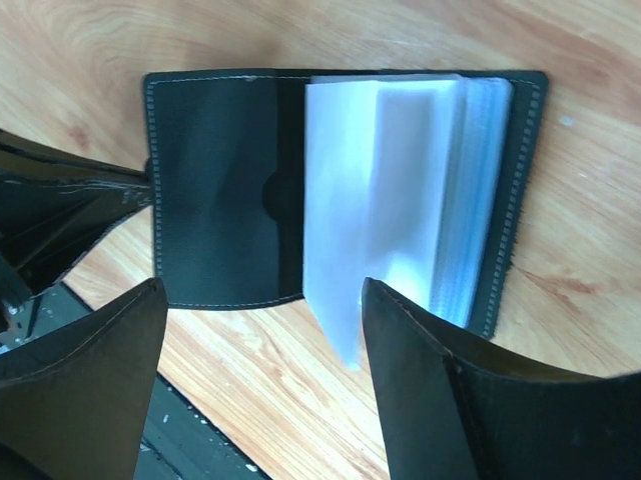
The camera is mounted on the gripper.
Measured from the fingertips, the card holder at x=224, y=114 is 0.07 meters away.
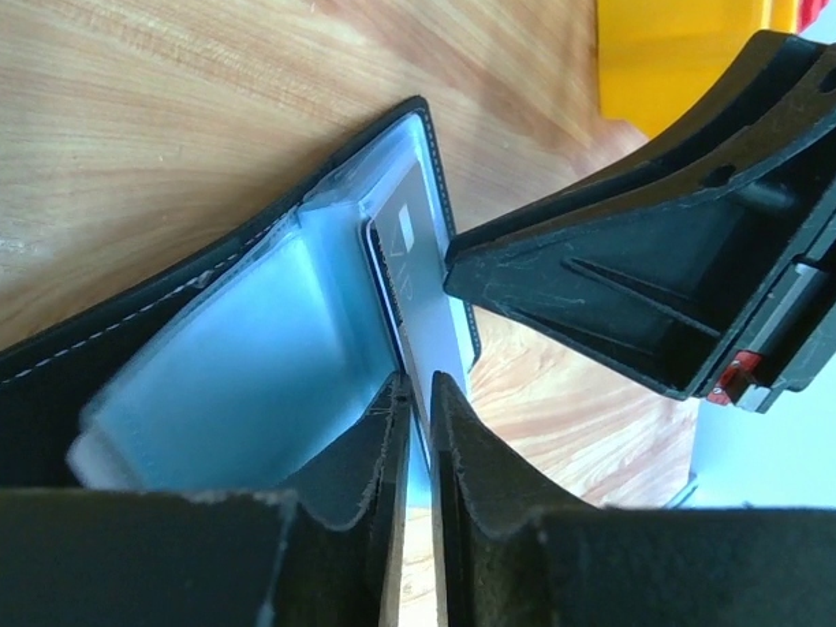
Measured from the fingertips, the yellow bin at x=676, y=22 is 0.22 meters away.
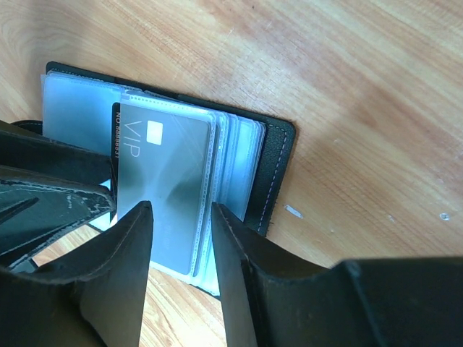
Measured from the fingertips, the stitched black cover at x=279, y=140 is 0.06 meters away.
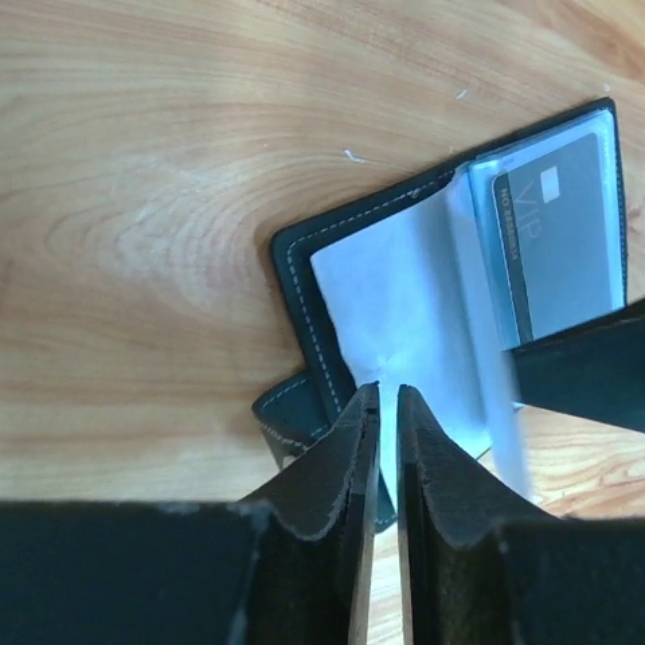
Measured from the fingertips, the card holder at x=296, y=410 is 0.03 meters away.
